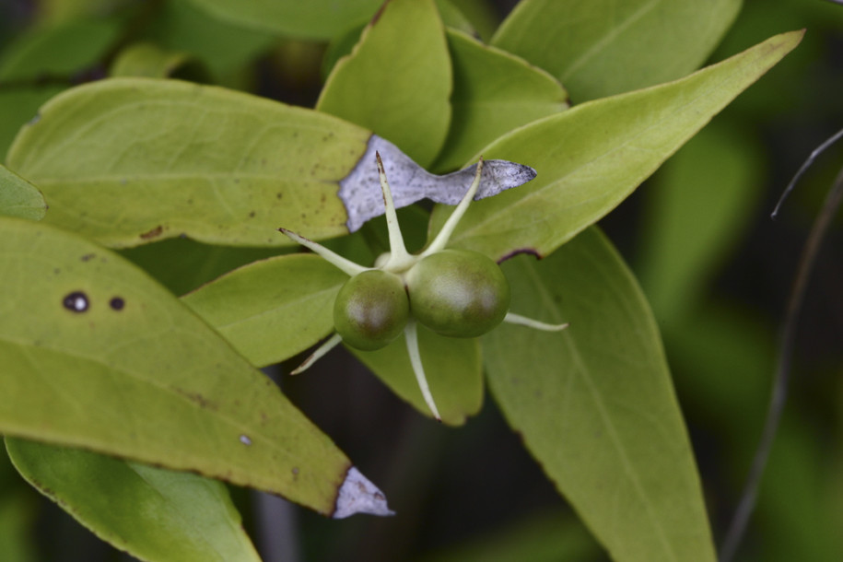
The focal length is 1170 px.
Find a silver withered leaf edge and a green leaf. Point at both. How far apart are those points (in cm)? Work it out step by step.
Silver withered leaf edge: at (417, 182), depth ≈ 11.3 cm
Green leaf: at (601, 156), depth ≈ 10.7 cm
Offset in the image plane ≈ 1.7 cm
Depth offset = 11.3 - 10.7 = 0.6 cm
Total distance = √(offset in the image plane² + depth offset²) = √(1.7² + 0.6²) = 1.8 cm
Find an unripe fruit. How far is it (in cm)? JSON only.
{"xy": [458, 293], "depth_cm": 9.9}
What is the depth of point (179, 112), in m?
0.115
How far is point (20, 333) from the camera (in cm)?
9.5
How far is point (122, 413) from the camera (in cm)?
9.3
